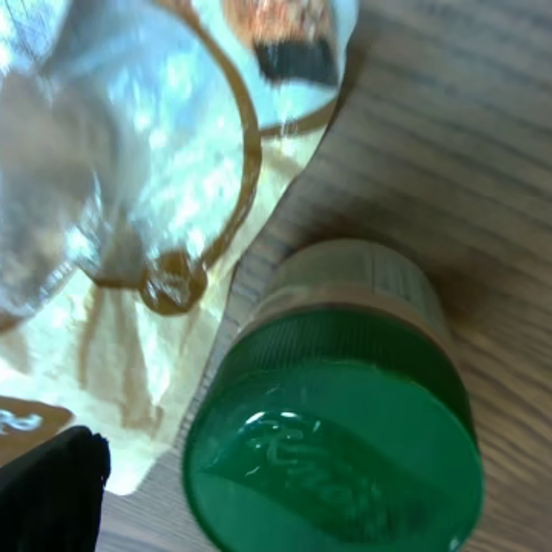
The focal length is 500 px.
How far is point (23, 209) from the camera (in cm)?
14.2
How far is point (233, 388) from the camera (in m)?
0.099
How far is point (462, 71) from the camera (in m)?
0.154
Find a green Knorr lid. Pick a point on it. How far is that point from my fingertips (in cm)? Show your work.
Where the fingertips would meet: pixel (341, 456), depth ≈ 9.5 cm
Green Knorr lid: pixel (335, 466), depth ≈ 9.8 cm
Forward = object depth − fingertip depth = 9.8 − 9.5 = 0.3 cm
Right of the fingertips ≈ -0.1 cm
Down from the fingertips ≈ 0.3 cm
Distance = √(forward² + right² + down²) = √(0.3² + (-0.1)² + 0.3²) = 0.4 cm
